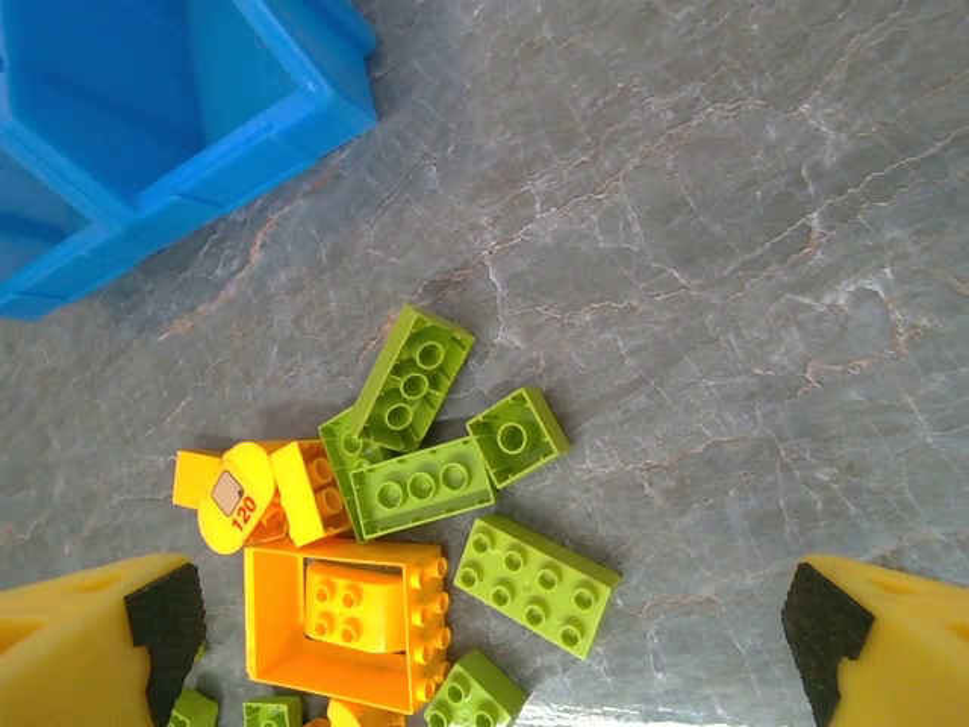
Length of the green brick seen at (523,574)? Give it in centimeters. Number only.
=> 6.3
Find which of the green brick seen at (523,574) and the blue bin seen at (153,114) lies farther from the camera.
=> blue bin
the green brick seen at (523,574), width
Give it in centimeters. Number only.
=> 3.4
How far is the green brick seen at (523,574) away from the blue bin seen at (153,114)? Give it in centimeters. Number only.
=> 32.0
